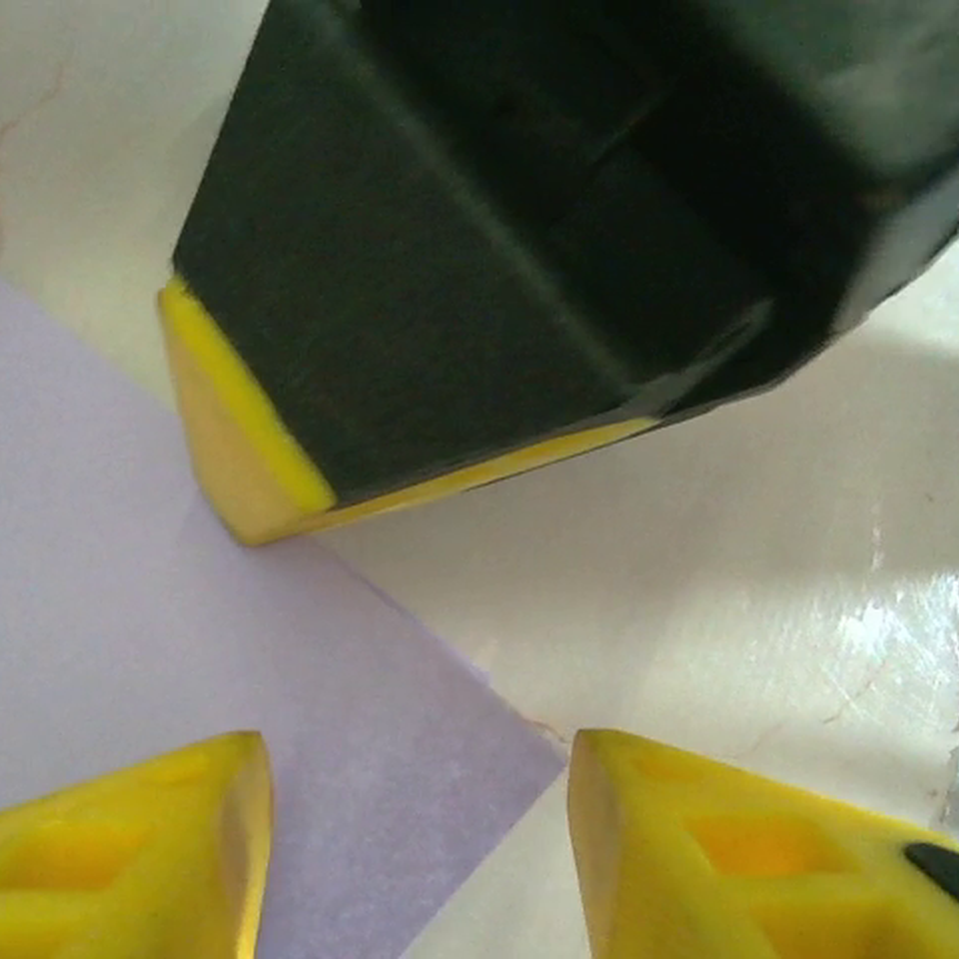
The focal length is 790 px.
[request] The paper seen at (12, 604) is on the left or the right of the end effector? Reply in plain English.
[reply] The paper lies to the gripper's left.
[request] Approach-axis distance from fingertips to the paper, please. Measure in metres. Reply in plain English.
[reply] Projected onto the approach axis, the distance from the fingertips to the paper comes to 0.034 metres.
